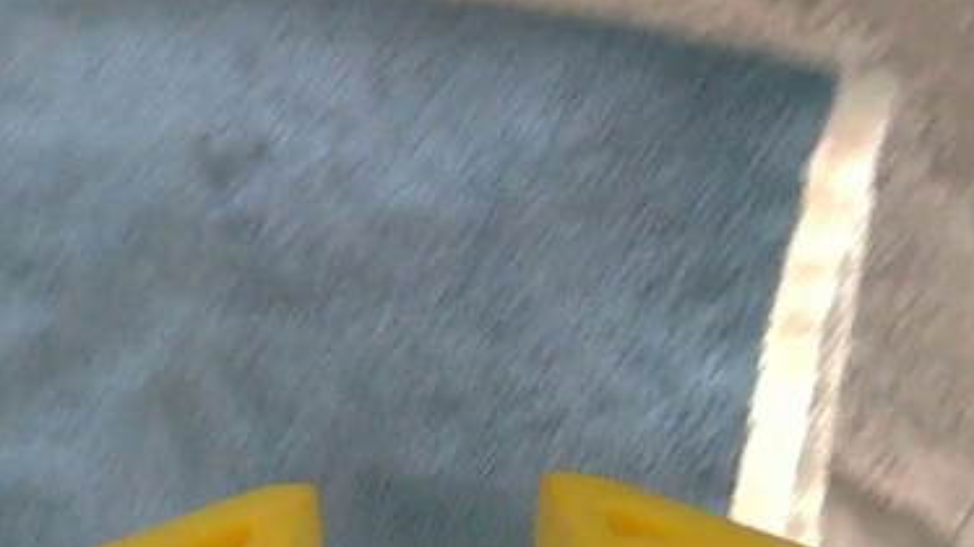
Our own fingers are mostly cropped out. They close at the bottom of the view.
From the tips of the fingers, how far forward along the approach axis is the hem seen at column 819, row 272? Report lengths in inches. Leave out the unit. 1.7
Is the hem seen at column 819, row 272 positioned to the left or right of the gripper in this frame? right
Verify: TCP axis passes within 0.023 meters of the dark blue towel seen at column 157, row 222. No
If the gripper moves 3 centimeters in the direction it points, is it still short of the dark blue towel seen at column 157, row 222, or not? Yes
